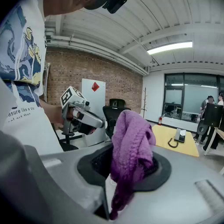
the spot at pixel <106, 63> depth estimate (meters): 1.81
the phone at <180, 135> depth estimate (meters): 0.43
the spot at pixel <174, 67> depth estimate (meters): 1.57
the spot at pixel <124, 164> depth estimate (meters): 0.07
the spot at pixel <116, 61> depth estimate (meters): 1.88
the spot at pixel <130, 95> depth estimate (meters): 2.60
